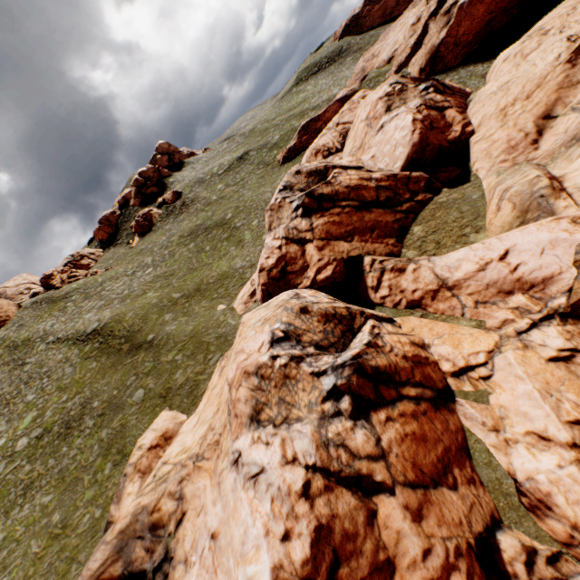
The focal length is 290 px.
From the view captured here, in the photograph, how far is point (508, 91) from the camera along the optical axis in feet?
76.4

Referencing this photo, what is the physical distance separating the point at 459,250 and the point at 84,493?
30.8 meters

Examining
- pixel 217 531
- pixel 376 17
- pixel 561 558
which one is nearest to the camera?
pixel 561 558

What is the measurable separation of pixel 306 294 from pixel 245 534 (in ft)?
37.9

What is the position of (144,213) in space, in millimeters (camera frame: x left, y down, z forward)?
(29404, -15481, 58625)

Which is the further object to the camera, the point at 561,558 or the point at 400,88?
the point at 400,88

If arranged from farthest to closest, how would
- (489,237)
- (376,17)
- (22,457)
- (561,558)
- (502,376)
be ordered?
(376,17) → (22,457) → (489,237) → (502,376) → (561,558)

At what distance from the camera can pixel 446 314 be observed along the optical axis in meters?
16.8

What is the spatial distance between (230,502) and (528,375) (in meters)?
13.2

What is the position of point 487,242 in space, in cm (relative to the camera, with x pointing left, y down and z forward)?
(-1128, -272, 1659)

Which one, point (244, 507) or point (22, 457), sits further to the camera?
point (22, 457)

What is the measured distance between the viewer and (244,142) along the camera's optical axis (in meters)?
64.7

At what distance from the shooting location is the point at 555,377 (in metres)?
11.9

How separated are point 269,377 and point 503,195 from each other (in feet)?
58.3

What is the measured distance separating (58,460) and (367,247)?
3083 cm

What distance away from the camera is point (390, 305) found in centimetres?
1905

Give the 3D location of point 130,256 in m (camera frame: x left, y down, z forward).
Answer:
(29.10, -6.22, 53.06)

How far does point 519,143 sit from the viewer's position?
21.0 metres

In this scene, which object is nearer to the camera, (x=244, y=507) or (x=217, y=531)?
(x=244, y=507)

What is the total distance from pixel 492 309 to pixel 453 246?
5.72 metres

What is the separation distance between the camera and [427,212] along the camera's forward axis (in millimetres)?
22625

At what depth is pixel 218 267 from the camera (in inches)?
1355

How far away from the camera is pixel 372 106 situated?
3062 cm
